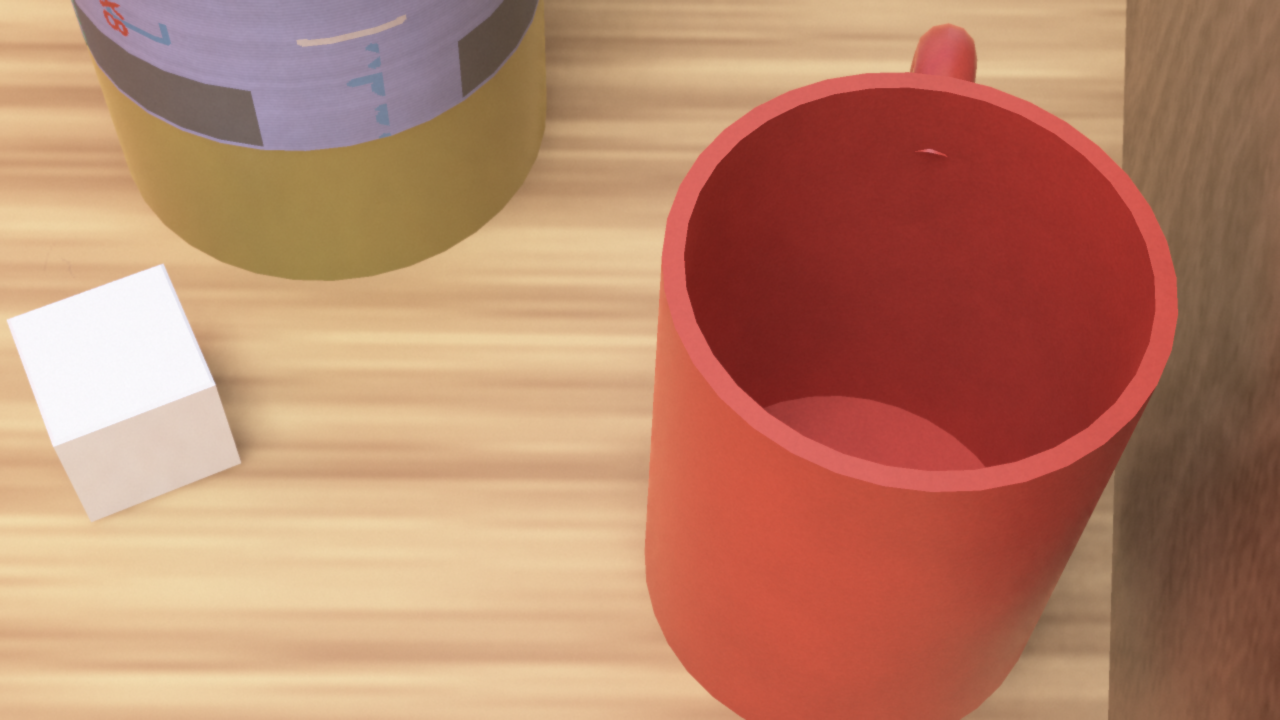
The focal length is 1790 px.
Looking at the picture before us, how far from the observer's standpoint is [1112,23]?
39.3 cm

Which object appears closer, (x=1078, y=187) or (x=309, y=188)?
(x=1078, y=187)

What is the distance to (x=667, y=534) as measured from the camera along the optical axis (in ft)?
0.928

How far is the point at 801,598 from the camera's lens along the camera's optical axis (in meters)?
0.258

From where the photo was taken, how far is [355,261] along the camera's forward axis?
1.137 ft

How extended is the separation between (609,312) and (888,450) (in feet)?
0.200

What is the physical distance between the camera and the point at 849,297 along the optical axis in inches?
12.09

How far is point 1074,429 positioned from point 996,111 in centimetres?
5.5

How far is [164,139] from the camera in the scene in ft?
1.068

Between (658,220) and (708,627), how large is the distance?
0.103 m

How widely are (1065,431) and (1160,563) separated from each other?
0.026 metres

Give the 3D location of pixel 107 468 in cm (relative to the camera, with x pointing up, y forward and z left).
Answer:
(-1.9, 30.9, 9.2)

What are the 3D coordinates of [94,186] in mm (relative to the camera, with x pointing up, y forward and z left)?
(35, 362, 110)

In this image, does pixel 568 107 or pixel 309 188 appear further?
pixel 568 107

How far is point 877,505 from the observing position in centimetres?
23.0

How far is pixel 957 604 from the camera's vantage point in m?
0.256

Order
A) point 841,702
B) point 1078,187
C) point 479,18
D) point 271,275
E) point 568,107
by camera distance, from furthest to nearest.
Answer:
point 568,107 → point 271,275 → point 479,18 → point 841,702 → point 1078,187
